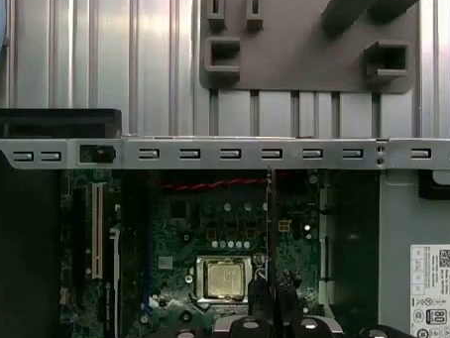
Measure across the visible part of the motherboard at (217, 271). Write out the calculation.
True size ≈ 24.3 cm
Edges: (60, 271), (319, 271)
Size in the image = 319 - 60 = 259 px
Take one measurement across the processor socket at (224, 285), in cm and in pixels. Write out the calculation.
True size ≈ 4.4 cm
Edges: (224, 256), (224, 303)
Size in the image = 303 - 256 = 47 px
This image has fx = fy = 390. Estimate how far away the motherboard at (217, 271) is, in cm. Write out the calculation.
Distance = focal length * true size / size in the image = 390 * 24.3 / 259 = 36.6 cm
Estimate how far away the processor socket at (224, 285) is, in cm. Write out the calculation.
Distance = focal length * true size / size in the image = 390 * 4.4 / 47 = 36.5 cm
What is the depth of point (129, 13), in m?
0.38
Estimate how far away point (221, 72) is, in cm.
34.5
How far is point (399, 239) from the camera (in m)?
0.23
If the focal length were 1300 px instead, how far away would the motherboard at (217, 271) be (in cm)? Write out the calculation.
Distance = focal length * true size / size in the image = 1300 * 24.3 / 259 = 122.0 cm
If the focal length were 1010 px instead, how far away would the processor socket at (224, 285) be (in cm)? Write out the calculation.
Distance = focal length * true size / size in the image = 1010 * 4.4 / 47 = 94.6 cm
